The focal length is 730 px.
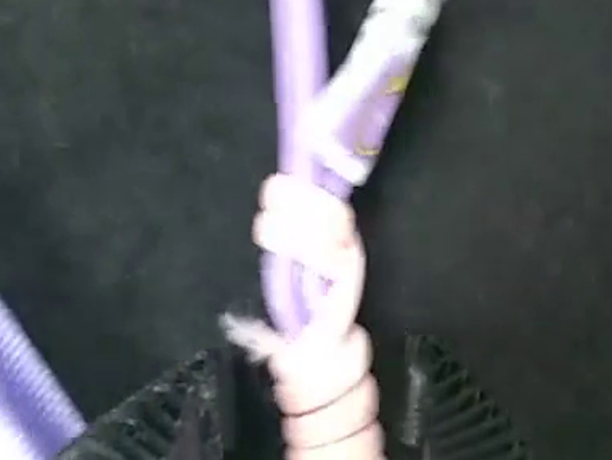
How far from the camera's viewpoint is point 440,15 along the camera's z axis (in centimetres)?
12.6

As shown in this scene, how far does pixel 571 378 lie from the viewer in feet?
0.424

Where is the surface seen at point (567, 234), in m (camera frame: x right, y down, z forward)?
(0.045, 0.001, 0.128)

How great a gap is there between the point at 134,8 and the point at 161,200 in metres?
0.032

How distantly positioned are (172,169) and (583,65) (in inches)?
2.83

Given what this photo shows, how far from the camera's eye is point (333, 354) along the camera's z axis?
4.56 inches

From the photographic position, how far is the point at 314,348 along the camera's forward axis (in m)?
0.116

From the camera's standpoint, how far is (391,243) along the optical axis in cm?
12.7

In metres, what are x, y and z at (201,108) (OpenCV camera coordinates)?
(-0.018, -0.021, 0.125)

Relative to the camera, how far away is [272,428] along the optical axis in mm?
129

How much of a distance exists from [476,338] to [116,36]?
81 millimetres

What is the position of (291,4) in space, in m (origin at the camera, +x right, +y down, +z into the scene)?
(-0.002, -0.036, 0.118)

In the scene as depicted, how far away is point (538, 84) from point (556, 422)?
0.194 ft

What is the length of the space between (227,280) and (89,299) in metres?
0.024

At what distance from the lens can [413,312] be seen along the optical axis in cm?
12.8

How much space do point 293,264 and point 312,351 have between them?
14 millimetres

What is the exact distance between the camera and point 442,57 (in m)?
0.126

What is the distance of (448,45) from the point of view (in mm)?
126
